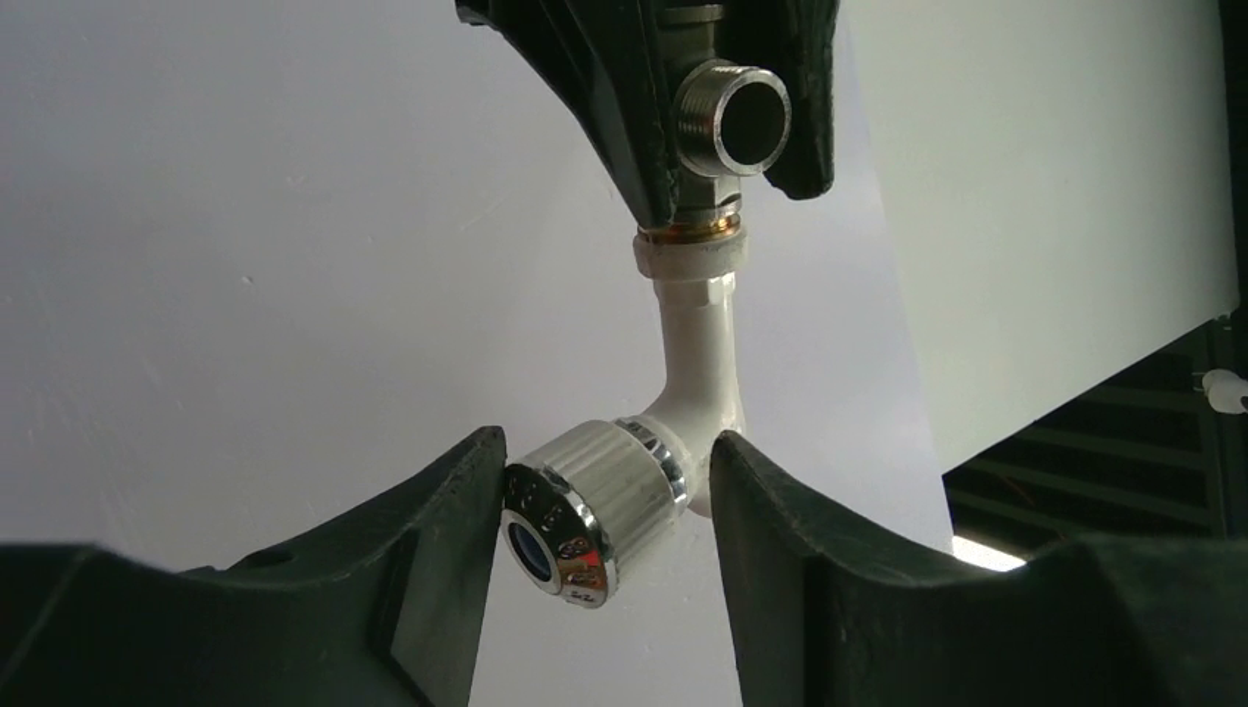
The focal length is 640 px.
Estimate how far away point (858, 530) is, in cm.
8.5
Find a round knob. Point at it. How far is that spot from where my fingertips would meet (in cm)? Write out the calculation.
Where the fingertips would meet: pixel (603, 439), depth ≈ 14.9 cm
Round knob: pixel (595, 500), depth ≈ 13.7 cm
Ahead = object depth − fingertip depth = 13.7 − 14.9 = -1.2 cm
Right of the fingertips ≈ -0.2 cm
Down from the fingertips ≈ 1.2 cm
Straight-line distance = √(ahead² + right² + down²) = √((-1.2)² + (-0.2)² + 1.2²) = 1.7 cm
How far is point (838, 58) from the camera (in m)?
0.752
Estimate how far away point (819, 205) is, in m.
0.737
